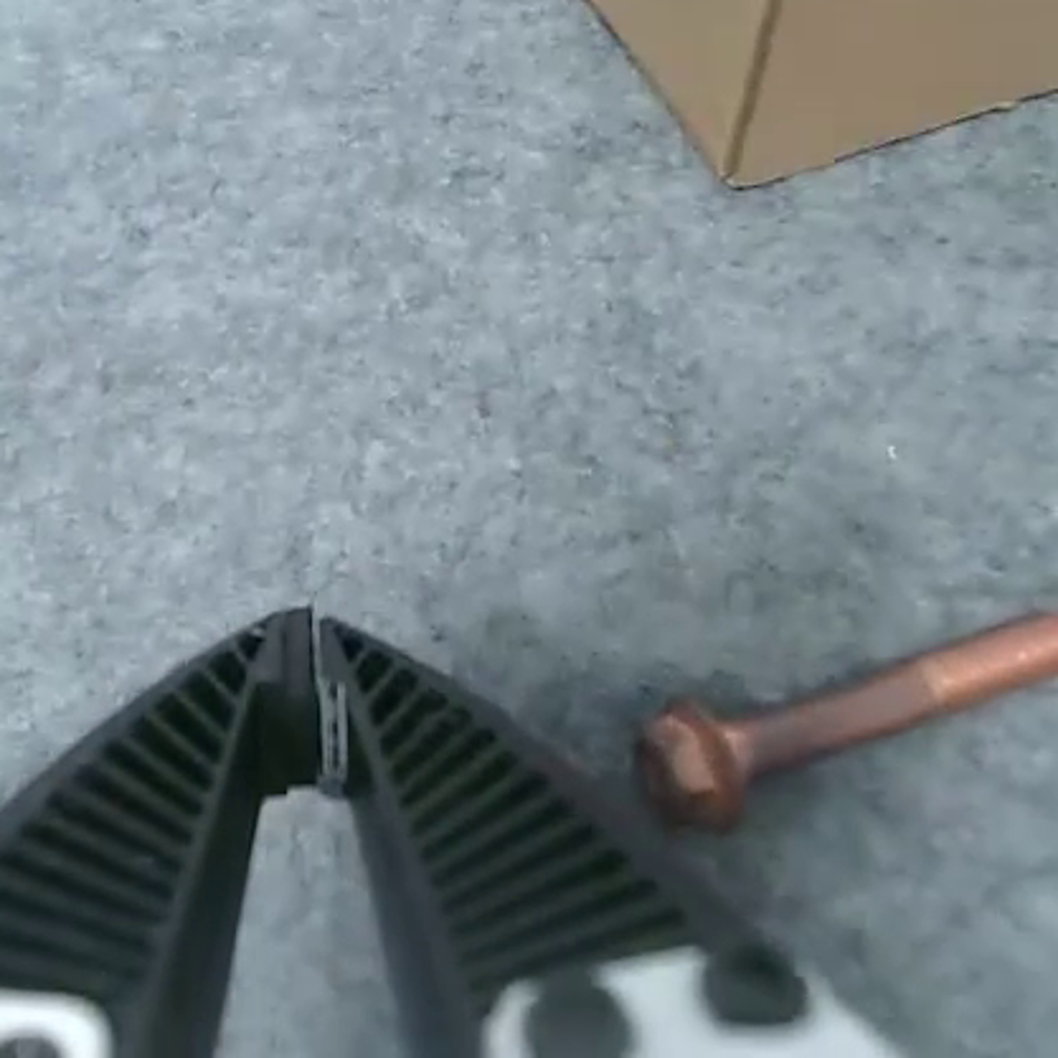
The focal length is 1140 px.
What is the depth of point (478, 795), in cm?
10.2
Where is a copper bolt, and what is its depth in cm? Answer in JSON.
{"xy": [701, 759], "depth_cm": 16.5}
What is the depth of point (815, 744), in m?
0.17
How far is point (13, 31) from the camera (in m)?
0.29
